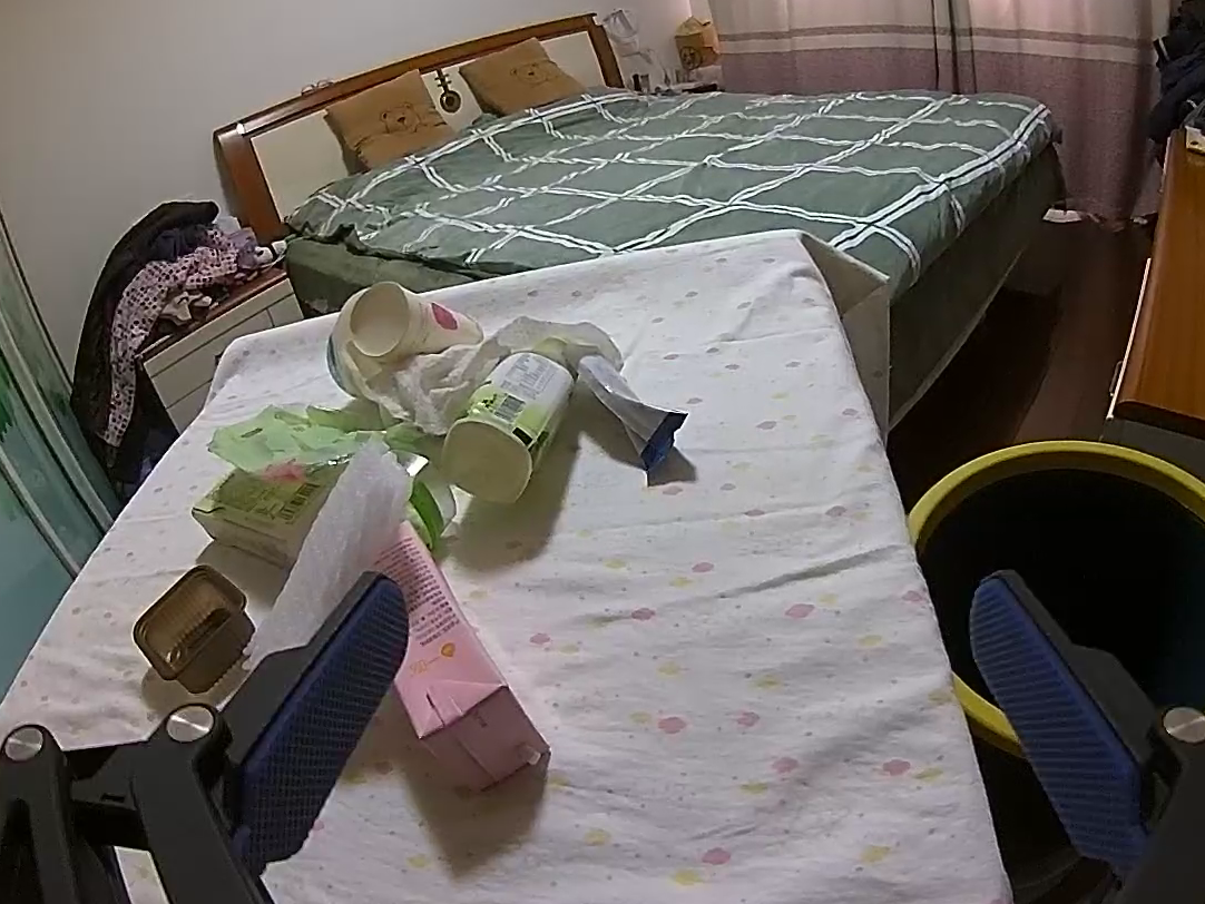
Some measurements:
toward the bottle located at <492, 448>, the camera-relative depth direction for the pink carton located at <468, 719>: farther
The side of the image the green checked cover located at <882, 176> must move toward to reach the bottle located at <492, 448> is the left.
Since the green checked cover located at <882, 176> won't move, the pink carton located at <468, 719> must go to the right in the image to meet it.
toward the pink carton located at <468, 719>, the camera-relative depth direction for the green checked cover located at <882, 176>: closer
